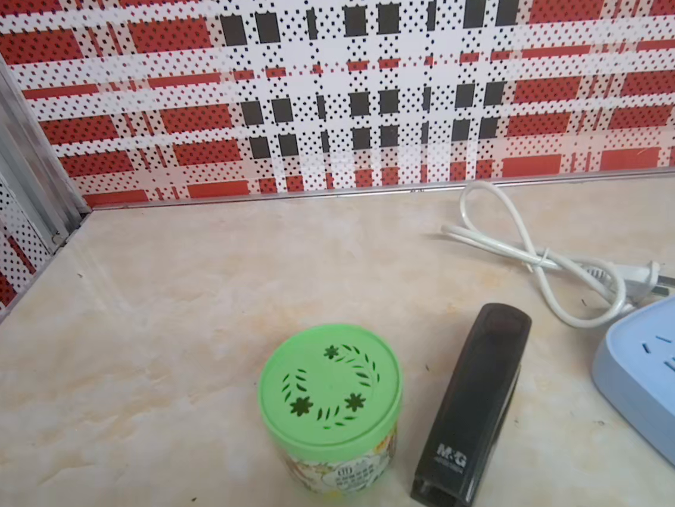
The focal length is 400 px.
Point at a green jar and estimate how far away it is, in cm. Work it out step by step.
Position in the image: (332, 374)
Endpoints: (260, 409), (400, 409)
Size in pixels = 400 - 260 = 140 px
True size ≈ 6.3 cm
Distance = focal length × true size / size in pixels = 400 × 6.3 / 140 = 18.0 cm
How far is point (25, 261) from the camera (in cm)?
41.3
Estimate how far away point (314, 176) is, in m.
0.464
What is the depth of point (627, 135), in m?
0.458
